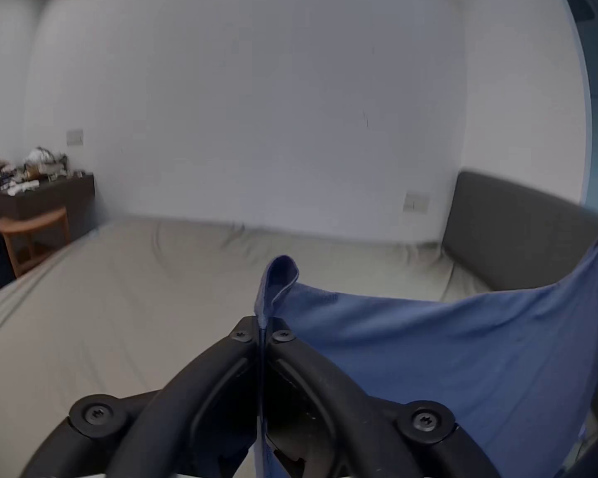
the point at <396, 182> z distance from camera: 1227 mm
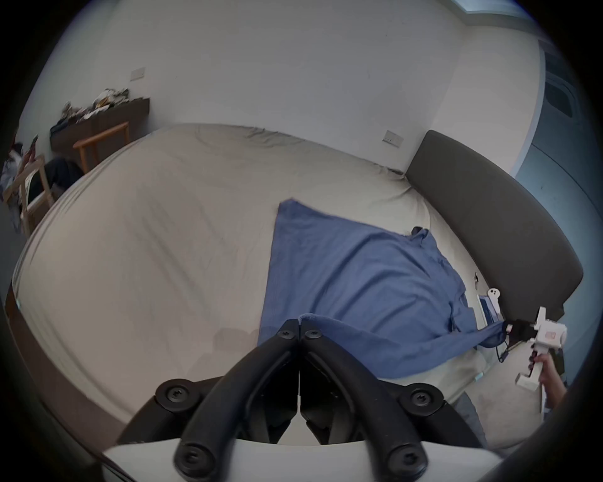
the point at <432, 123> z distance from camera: 1003 mm
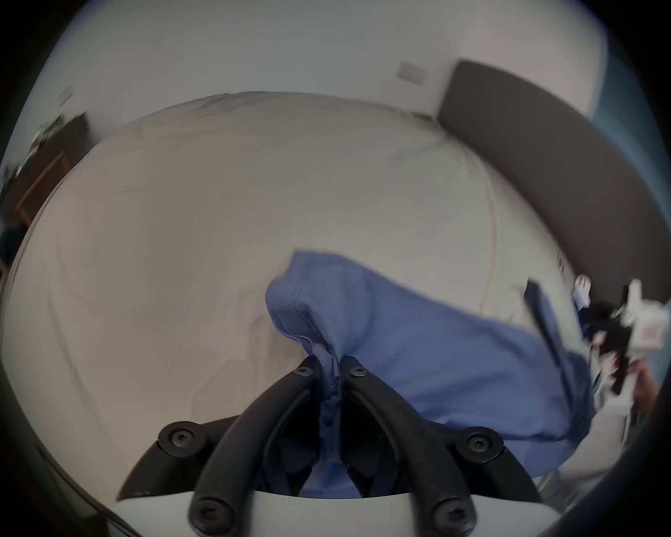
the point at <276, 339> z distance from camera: 160 mm
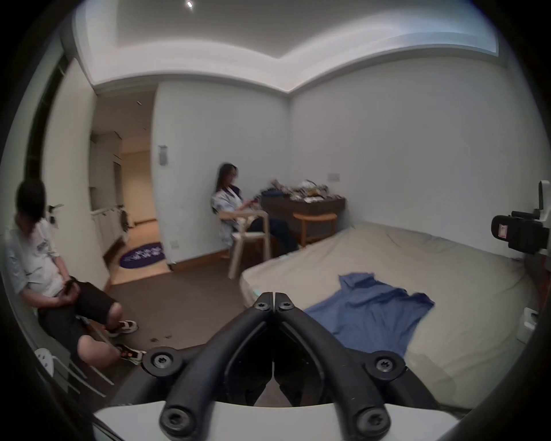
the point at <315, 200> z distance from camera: 1543 mm
